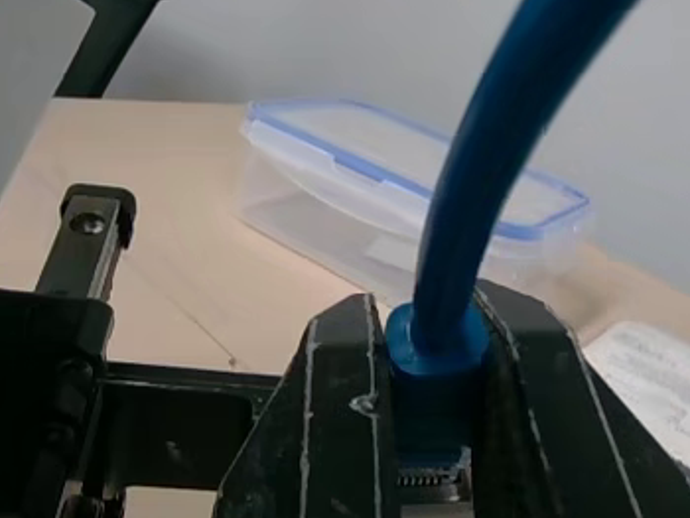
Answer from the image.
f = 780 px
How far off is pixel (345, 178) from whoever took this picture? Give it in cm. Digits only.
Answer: 44.0
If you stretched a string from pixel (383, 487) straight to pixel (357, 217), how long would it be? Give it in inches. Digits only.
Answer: 14.7
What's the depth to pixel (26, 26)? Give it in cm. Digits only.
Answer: 8.2
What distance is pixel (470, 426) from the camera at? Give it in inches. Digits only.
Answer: 3.2
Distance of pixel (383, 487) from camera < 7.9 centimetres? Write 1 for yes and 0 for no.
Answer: 1
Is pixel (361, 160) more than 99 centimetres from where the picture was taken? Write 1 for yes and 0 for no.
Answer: 0
